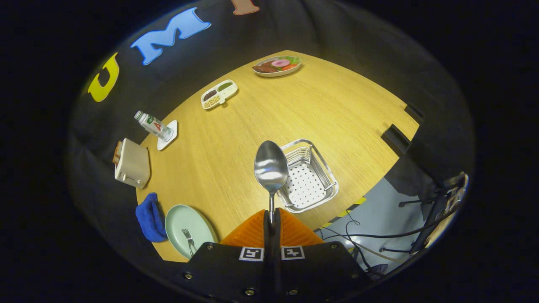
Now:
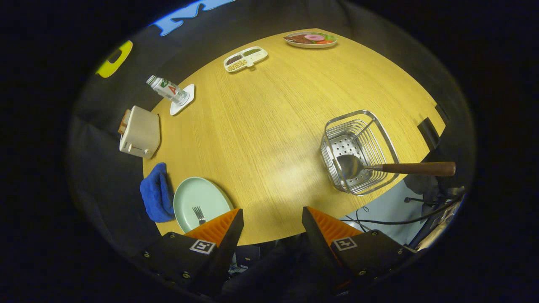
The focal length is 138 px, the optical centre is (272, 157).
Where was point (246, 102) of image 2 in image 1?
[218, 139]
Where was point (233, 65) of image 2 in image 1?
[208, 102]
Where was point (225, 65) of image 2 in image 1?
[202, 101]
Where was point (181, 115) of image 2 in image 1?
[167, 151]
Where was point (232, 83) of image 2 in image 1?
[208, 121]
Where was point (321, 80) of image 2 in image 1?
[281, 111]
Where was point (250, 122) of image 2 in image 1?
[222, 157]
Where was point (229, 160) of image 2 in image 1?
[207, 190]
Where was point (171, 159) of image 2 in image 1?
[161, 190]
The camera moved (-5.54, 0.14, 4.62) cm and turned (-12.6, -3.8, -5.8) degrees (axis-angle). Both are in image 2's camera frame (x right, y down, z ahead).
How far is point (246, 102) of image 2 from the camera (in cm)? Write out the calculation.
Same point in image 1: (218, 139)
Lens distortion: too large to triangulate
Estimated depth: about 32.3 cm
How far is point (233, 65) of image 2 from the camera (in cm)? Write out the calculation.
Same point in image 1: (208, 102)
Lens distortion: too large to triangulate
Estimated depth: about 37.6 cm
